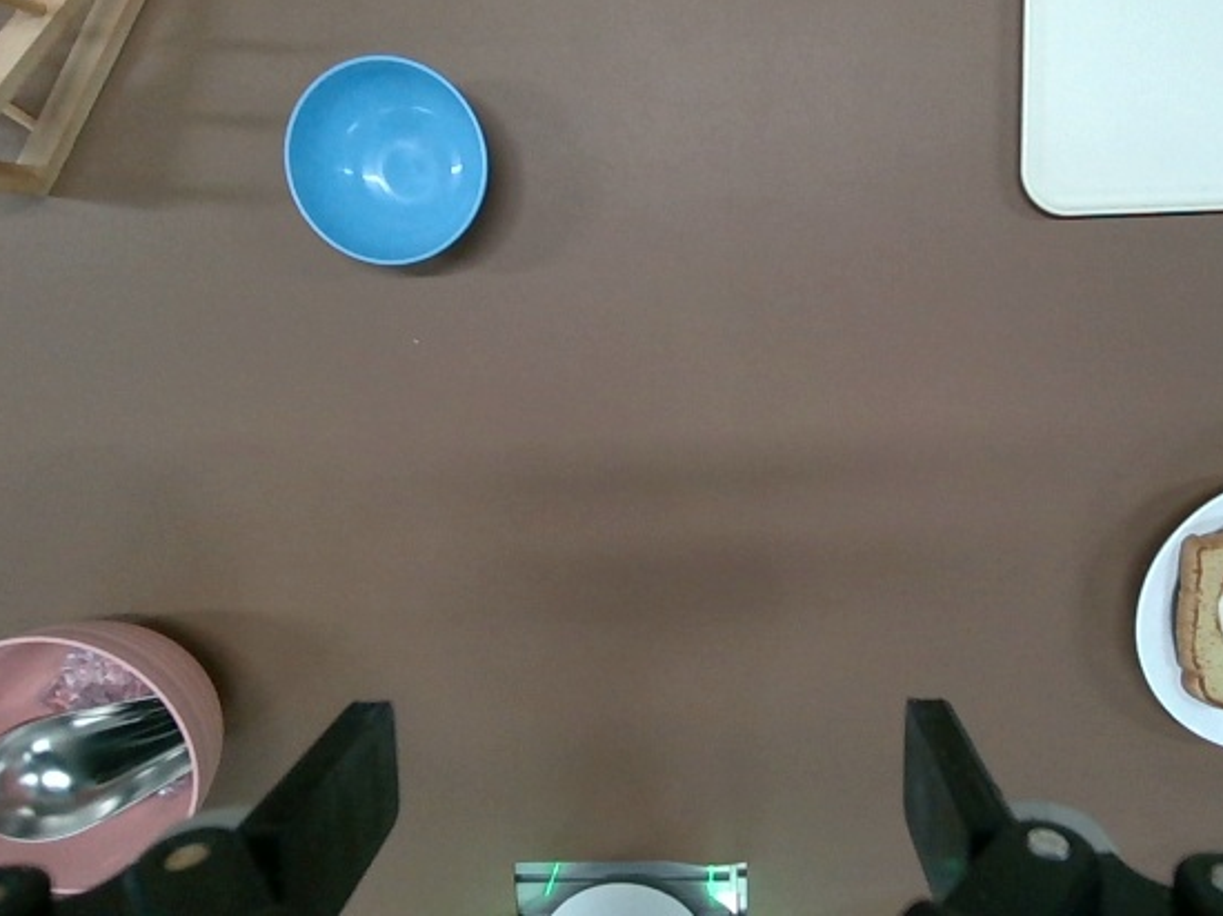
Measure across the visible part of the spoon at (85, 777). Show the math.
True size ≈ 8.3 cm
Edges: (69, 711), (97, 821)
Apparent size = √((97 − 69)² + (821 − 711)²) = 114 px
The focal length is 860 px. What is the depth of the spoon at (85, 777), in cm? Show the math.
Distance = focal length × true size / apparent size = 860 × 8.3 / 114 = 62.6 cm
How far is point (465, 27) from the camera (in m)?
0.59
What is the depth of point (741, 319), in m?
0.63
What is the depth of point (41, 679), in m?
0.65
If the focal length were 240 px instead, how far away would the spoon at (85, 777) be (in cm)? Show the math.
Distance = focal length × true size / apparent size = 240 × 8.3 / 114 = 17.5 cm
